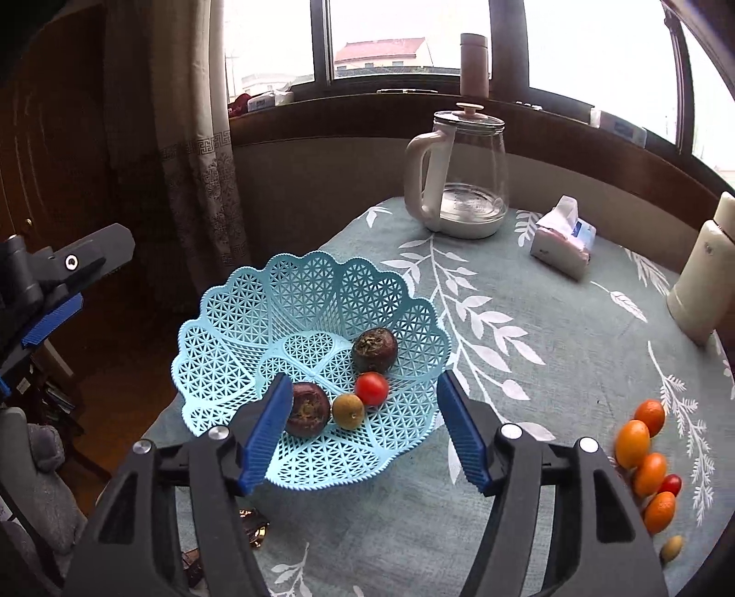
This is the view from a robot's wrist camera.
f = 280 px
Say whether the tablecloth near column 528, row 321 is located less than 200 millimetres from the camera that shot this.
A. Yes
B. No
B

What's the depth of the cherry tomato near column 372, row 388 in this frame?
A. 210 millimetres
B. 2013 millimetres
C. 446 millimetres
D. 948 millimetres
A

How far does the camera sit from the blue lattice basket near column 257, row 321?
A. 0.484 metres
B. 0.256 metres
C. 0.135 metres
B

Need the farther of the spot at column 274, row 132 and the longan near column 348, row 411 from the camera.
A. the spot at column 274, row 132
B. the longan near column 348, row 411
A

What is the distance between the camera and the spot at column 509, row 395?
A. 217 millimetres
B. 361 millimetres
A

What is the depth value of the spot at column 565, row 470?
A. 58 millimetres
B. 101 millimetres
A

